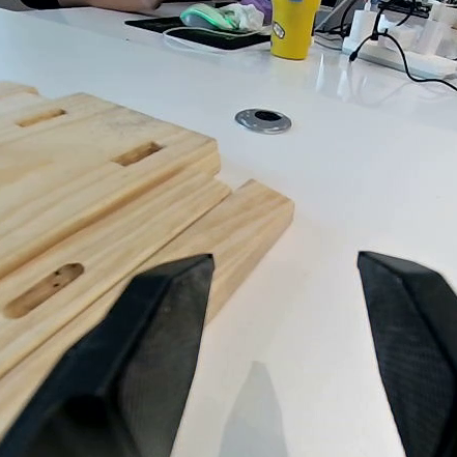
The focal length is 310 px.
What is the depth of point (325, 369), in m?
0.137
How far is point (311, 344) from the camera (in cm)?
14.5
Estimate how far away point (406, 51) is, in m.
0.633
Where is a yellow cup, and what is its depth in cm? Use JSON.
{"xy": [294, 3], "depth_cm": 50.8}
